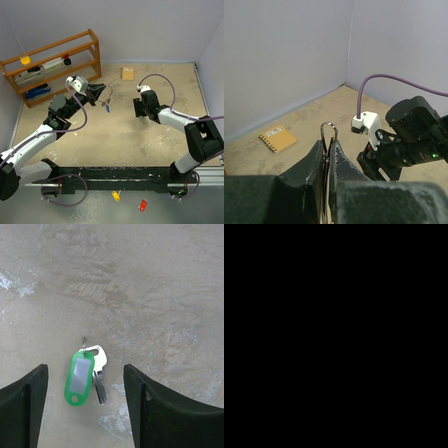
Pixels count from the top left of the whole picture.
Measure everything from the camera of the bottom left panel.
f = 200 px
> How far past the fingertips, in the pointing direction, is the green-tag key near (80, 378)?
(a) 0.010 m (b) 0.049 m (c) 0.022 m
a
